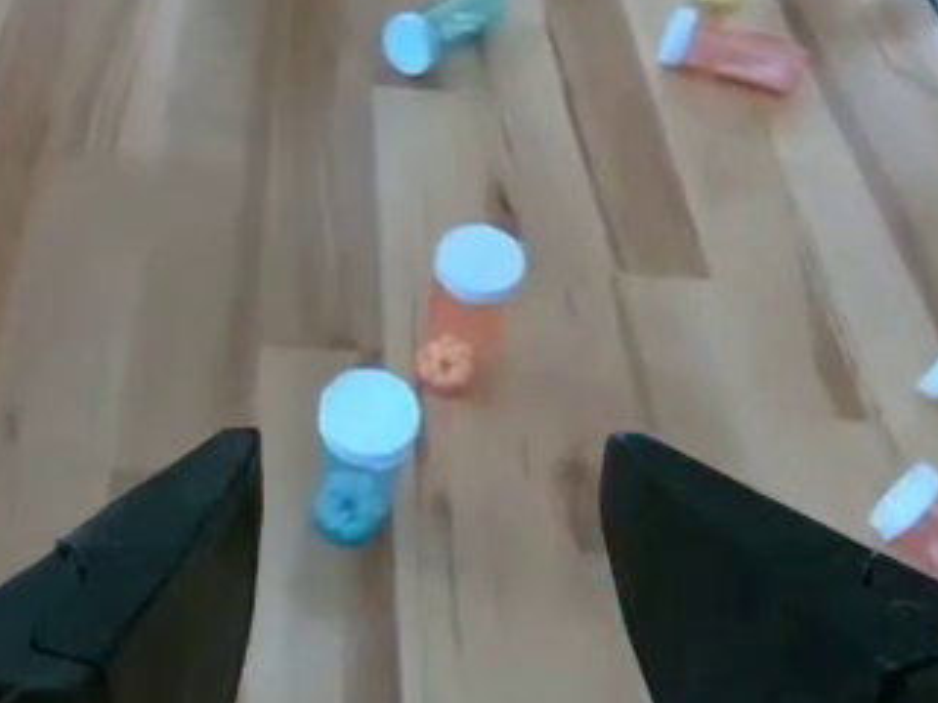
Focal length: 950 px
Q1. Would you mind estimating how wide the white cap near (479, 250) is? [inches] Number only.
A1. 1.0

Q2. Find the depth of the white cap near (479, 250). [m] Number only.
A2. 0.285

